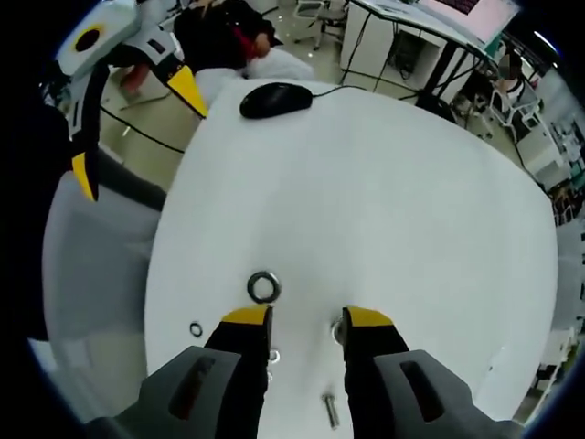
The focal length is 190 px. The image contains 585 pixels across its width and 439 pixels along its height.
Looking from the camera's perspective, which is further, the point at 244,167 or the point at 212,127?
the point at 212,127

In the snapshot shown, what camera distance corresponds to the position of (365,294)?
0.189 metres

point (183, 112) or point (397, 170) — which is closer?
point (397, 170)

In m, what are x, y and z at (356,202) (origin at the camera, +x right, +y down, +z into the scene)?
(0.065, -0.024, 0.215)

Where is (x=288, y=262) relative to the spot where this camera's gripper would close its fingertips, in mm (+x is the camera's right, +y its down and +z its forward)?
(-15, -21, 73)

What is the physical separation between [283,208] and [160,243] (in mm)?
168

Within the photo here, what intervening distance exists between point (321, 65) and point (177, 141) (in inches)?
58.51

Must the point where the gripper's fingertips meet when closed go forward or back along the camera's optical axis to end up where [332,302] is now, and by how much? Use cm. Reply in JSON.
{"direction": "forward", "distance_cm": 6.2}

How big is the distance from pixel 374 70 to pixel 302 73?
1.125 meters

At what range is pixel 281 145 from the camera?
0.235m

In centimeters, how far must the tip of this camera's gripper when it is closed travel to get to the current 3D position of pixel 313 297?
6.6

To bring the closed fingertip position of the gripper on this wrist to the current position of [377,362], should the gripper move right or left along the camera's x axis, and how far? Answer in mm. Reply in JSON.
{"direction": "right", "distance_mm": 24}

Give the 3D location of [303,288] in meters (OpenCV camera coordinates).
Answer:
(0.004, 0.066, 0.191)

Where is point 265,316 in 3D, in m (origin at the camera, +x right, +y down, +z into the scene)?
(-0.018, 0.049, 0.092)

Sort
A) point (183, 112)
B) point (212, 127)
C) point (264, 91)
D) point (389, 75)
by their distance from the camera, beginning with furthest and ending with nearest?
1. point (389, 75)
2. point (183, 112)
3. point (212, 127)
4. point (264, 91)

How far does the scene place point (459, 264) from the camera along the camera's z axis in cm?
19.4

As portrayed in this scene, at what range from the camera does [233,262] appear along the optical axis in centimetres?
19.8

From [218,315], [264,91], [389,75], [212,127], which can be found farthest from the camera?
[389,75]

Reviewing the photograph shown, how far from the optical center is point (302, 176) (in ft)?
0.733

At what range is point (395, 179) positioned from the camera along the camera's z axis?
22.4 cm

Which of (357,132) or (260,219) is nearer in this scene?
(260,219)

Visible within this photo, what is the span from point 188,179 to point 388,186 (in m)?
0.260

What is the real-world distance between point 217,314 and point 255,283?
0.059 m

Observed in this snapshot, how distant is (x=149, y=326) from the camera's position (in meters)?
0.174

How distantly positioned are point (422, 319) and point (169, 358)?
32.3 centimetres

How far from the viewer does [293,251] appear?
7.92 inches

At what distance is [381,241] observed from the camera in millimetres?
203
